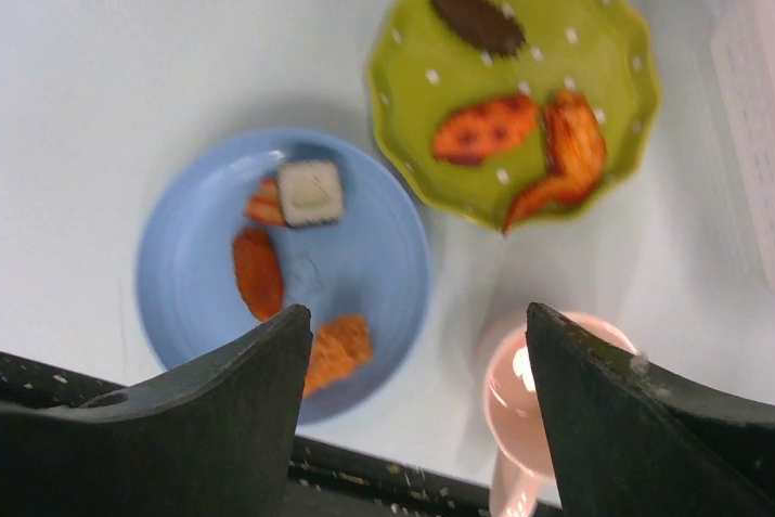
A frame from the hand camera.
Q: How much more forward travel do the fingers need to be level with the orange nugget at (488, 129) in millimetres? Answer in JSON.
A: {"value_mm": 178}
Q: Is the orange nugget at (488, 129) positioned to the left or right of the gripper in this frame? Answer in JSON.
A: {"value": "right"}
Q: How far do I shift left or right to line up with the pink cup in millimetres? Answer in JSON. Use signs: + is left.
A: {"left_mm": -56}
